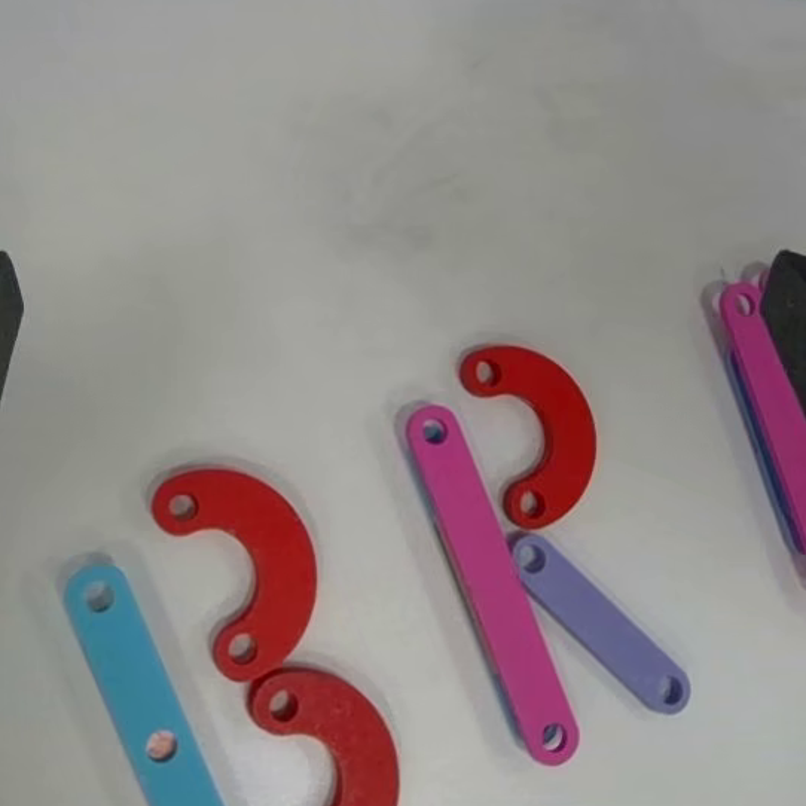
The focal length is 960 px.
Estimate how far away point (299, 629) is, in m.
0.319
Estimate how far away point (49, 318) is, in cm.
32.8
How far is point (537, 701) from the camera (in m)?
0.330
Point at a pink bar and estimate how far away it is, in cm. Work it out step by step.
Position in the image: (431, 430)
Opposite edges: (423, 406), (559, 763)
Size in pixels = sqrt((559 - 423)^2 + (763 - 406)^2) = 382 px
True size: about 13.1 cm
Depth = focal length * true size / size in pixels = 960 * 13.1 / 382 = 32.9 cm
